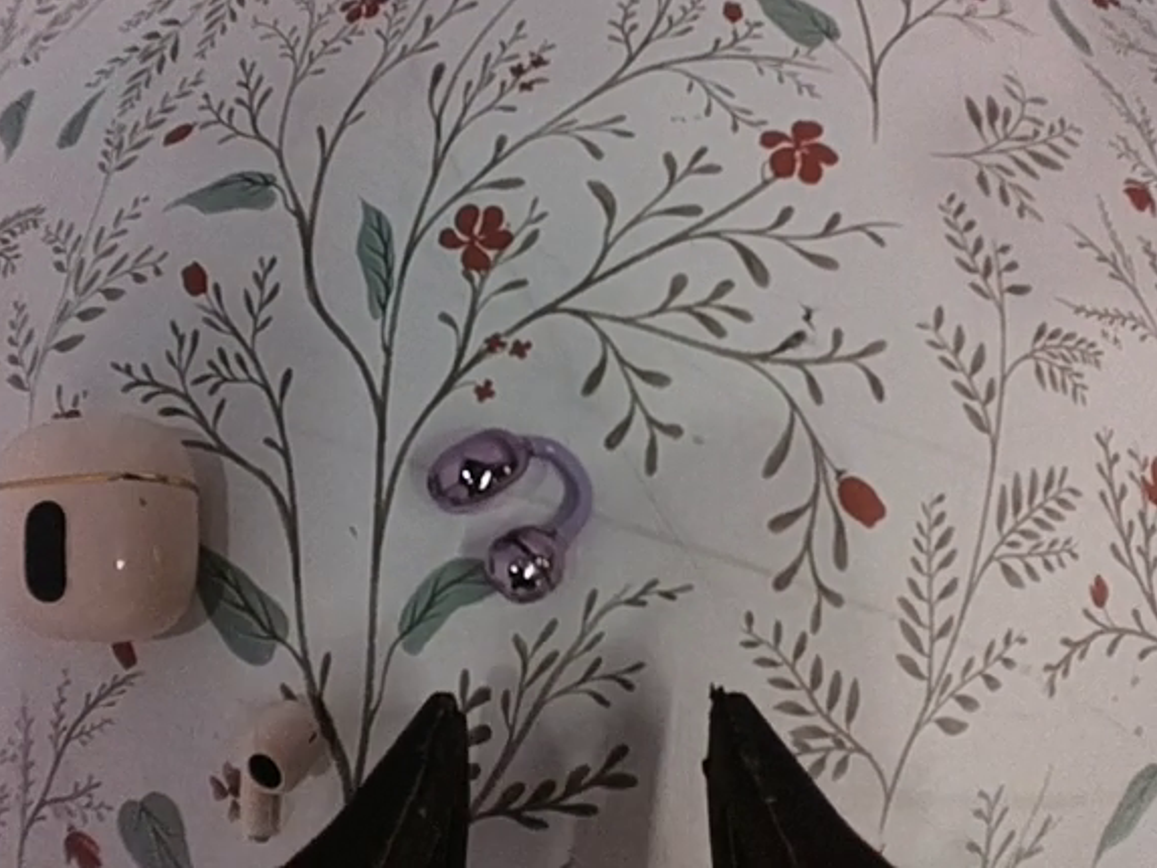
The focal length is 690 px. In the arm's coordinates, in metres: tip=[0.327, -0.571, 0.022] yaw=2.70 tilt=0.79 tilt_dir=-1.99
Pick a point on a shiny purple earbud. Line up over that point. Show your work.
Shiny purple earbud: pixel (477, 469)
Where the gripper would land: (590, 706)
Error right in the picture ≈ -0.020 m
Error up in the picture ≈ 0.042 m
Picture right, in the arm's axes = (cos(yaw), sin(yaw)) = (cos(2.70), sin(2.70)) = (-0.904, 0.427)
Picture up, in the arm's axes = (-sin(yaw), cos(yaw)) = (-0.427, -0.904)
Move = error right × picture right + error up × picture up = -0.020 × (-0.904, 0.427) + 0.042 × (-0.427, -0.904) = (0.000, -0.047) m
New position = tip + move = (0.327, -0.571) + (0.000, -0.047) = (0.327, -0.618) m
Length of the move = √(0.000² + (-0.047)²) = 0.047 m
Lined up before moving (within 0.02 m)? 0.047 ≥ 0.02, so no
